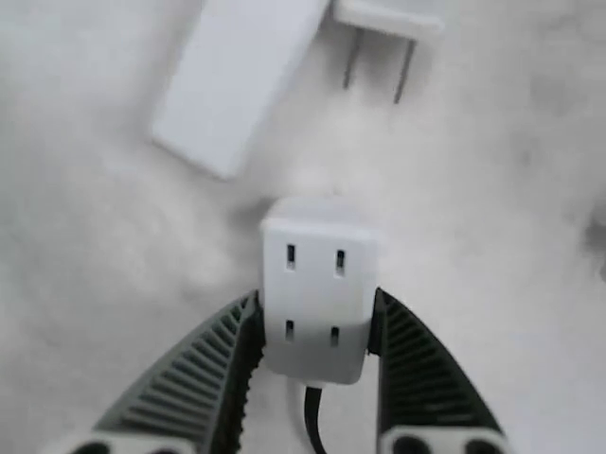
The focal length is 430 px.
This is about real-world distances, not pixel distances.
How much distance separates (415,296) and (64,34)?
0.347ft

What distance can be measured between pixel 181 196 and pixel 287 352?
1.91 inches

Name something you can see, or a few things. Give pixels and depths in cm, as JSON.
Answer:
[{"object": "white plastic outlet socket", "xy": [317, 270], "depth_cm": 10.1}]

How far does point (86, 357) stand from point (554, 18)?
0.149 meters

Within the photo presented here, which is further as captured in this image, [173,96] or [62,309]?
[62,309]

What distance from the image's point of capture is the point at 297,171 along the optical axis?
10.4 centimetres

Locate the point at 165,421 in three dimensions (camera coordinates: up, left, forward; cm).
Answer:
(-3.8, 2.5, 8.3)

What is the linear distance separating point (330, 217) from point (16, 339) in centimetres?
10.1

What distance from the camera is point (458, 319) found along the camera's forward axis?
0.125 metres

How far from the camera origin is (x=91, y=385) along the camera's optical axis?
13.5cm

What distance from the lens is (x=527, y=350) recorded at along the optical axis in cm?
13.1

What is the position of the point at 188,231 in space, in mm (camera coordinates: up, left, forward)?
(-2, 27, 111)

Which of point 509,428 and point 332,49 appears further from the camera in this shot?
point 509,428

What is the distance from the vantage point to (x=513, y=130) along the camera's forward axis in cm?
10.1

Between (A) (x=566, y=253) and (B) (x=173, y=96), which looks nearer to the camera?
(B) (x=173, y=96)

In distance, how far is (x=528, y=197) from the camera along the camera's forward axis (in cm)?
10.8

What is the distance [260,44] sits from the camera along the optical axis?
89mm

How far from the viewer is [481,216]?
110 mm
